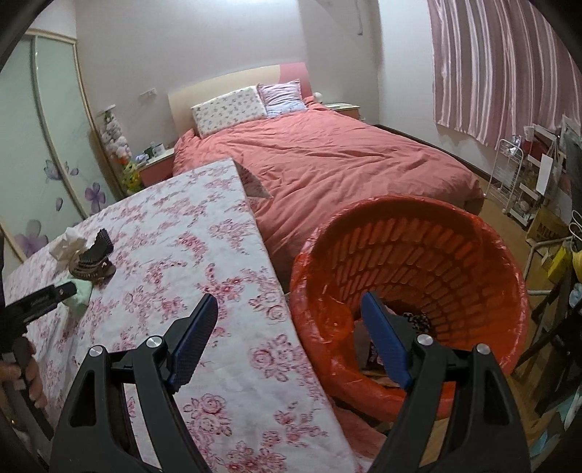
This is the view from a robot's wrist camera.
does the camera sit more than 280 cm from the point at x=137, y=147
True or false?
false
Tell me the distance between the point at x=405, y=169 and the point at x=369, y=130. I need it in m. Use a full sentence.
From the point at x=405, y=169 to the point at x=369, y=130 it is 0.649 m.
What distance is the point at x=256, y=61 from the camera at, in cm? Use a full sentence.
From the viewpoint of this photo, the point at x=256, y=61 is 177.3 cm away.
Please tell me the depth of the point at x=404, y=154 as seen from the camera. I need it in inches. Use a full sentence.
From where the picture was taken, the point at x=404, y=154 is about 37.9 in away.
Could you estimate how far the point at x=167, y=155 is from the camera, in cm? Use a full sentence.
Relative to the camera, the point at x=167, y=155 sits at a depth of 170.6 cm.
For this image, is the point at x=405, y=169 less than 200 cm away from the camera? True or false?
true
